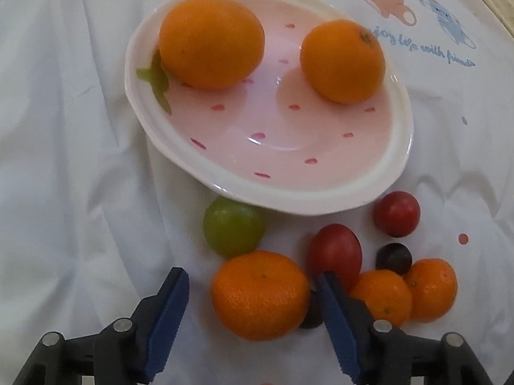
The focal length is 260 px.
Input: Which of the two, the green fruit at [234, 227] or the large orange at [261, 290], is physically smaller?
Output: green fruit
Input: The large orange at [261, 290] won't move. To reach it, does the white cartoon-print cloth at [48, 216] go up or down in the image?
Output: down
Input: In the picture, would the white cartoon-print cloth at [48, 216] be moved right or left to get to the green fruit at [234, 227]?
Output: right
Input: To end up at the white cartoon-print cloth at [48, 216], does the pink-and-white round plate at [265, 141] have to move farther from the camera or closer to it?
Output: closer
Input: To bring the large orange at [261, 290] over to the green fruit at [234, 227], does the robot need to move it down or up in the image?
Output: up
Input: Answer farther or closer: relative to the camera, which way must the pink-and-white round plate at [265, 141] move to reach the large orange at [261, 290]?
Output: closer
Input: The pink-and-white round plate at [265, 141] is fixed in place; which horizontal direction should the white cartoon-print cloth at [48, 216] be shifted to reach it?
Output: right
